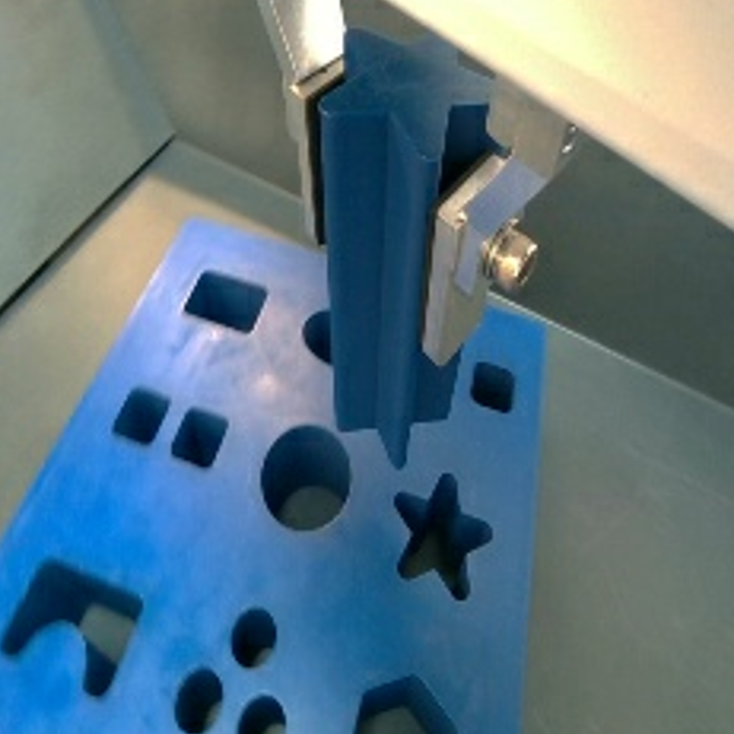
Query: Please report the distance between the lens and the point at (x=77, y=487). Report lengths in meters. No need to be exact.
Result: 0.23m
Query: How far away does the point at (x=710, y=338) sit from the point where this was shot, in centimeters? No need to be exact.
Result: 31cm
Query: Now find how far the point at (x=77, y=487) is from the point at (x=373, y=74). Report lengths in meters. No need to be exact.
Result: 0.20m
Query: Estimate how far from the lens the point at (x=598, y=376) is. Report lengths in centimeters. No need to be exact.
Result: 33cm
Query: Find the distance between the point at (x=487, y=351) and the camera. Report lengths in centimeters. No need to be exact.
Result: 28cm
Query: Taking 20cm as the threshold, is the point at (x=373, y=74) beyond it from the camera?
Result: no
